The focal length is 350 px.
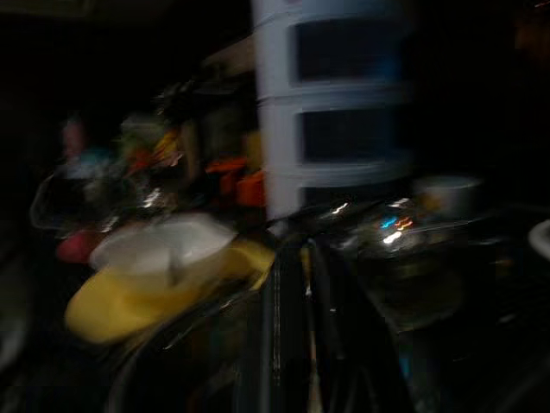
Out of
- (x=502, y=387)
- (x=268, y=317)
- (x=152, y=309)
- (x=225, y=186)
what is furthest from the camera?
(x=225, y=186)

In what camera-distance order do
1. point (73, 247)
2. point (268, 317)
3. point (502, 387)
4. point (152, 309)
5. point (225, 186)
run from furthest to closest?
point (225, 186), point (73, 247), point (152, 309), point (502, 387), point (268, 317)

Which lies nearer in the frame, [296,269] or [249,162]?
[296,269]

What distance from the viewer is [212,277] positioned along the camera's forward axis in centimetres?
40.0

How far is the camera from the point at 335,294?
7.7 centimetres

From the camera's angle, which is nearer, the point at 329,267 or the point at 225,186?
the point at 329,267

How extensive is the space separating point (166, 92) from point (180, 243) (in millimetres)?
499

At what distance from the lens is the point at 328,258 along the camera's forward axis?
89 mm

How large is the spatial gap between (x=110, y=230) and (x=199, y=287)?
0.298 metres

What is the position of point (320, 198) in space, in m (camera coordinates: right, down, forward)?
(0.065, -0.012, 0.490)

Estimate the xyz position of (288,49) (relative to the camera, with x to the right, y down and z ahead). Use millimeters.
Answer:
(19, -209, 454)

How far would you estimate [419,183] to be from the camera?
1.658ft

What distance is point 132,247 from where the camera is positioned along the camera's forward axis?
1.456 feet

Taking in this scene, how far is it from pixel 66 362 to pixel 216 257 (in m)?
0.163

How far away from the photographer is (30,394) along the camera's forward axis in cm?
26.2

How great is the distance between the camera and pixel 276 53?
0.461 meters

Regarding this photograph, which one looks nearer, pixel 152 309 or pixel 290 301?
pixel 290 301

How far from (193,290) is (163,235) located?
121 millimetres

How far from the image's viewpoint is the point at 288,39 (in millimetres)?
451

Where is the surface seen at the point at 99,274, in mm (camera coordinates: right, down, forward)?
(-211, 82, 418)

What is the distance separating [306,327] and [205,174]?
761mm

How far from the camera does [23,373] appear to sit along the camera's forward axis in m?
0.287

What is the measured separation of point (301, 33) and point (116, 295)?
0.391 metres
